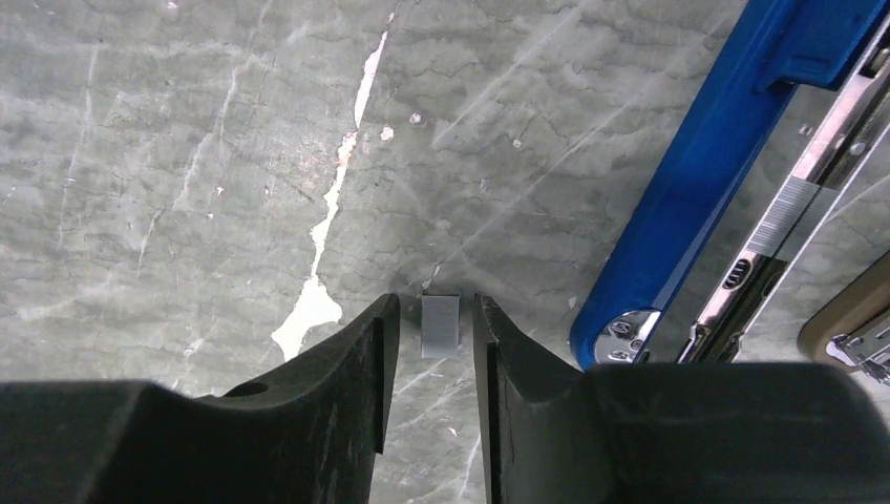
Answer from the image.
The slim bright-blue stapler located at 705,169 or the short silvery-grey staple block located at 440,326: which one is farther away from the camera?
the short silvery-grey staple block
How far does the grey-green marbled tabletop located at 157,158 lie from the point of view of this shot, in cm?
12.7 cm
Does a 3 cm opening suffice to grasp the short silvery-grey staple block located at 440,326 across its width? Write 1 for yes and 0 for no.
1
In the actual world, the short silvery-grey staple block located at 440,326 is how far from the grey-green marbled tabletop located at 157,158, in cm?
9.8 cm
